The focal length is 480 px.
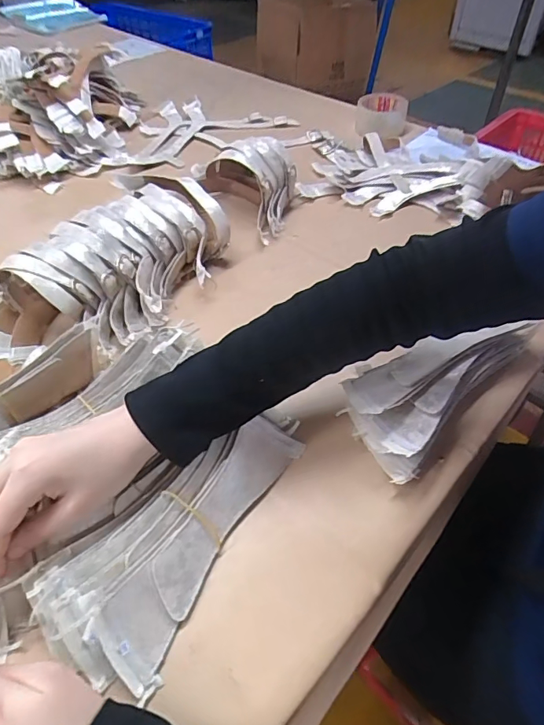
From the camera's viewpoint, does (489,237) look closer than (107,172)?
Yes

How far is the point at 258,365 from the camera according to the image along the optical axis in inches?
14.51

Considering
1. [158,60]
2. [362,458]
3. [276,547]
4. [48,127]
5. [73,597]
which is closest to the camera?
[73,597]

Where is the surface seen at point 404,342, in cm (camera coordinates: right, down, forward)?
(11.4, -1.7, 40.9)

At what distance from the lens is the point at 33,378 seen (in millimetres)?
428

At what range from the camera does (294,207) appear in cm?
71.9

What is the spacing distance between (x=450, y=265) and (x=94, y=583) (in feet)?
1.093

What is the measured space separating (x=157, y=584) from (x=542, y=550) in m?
0.377

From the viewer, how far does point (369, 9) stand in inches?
85.22

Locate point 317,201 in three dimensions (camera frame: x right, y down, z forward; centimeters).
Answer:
(6.9, -24.5, 72.5)

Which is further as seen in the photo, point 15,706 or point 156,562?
point 156,562

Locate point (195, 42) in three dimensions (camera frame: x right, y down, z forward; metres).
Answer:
(-0.271, -1.129, 1.681)

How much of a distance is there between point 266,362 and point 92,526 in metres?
0.176

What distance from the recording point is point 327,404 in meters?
0.462

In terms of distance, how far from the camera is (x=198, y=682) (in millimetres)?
309

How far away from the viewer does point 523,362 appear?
0.493 meters

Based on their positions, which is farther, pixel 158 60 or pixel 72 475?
pixel 158 60

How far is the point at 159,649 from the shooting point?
320 mm

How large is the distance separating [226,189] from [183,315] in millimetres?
271

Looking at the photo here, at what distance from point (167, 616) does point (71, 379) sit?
0.785 ft

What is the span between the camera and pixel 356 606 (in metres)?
0.342

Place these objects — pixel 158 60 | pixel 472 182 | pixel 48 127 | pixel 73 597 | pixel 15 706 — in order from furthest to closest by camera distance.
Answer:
pixel 158 60, pixel 48 127, pixel 472 182, pixel 73 597, pixel 15 706

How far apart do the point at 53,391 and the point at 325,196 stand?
1.620ft
